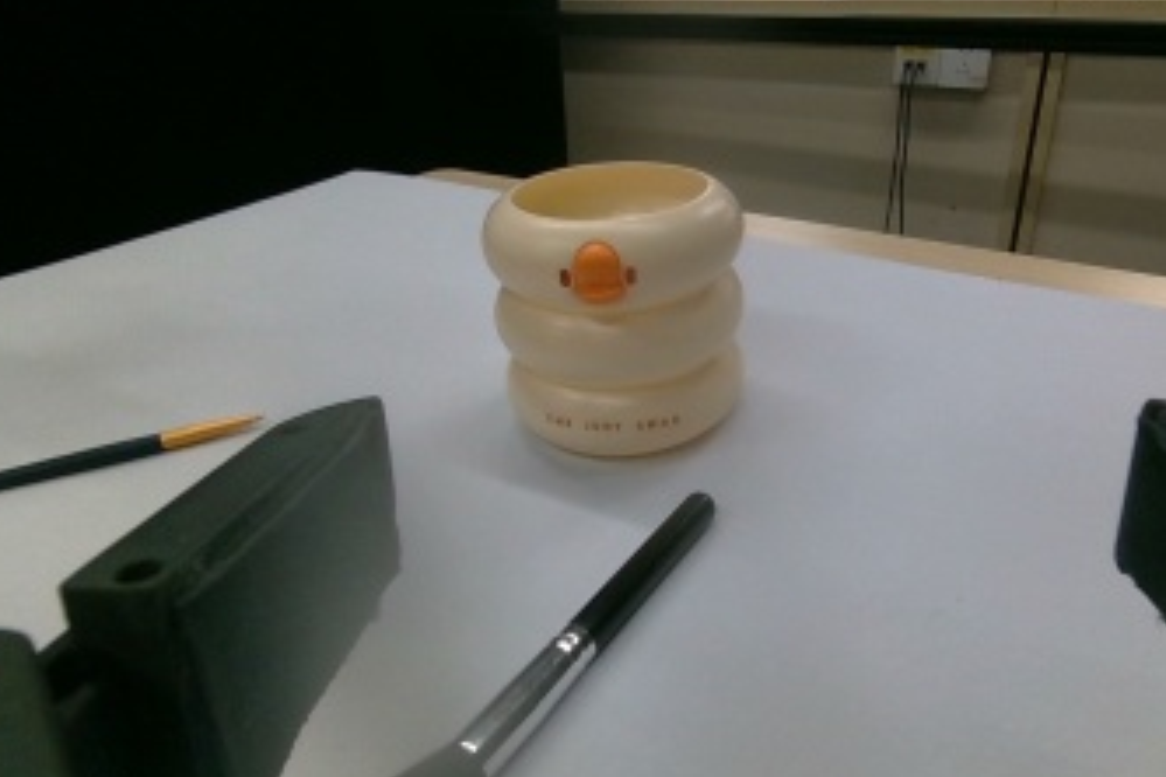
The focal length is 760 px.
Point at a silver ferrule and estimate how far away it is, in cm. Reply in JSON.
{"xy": [523, 705], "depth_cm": 20.0}
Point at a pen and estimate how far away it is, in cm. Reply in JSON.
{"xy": [646, 568], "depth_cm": 24.2}
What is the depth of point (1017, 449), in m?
0.305
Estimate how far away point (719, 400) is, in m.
0.311
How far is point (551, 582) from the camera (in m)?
0.251
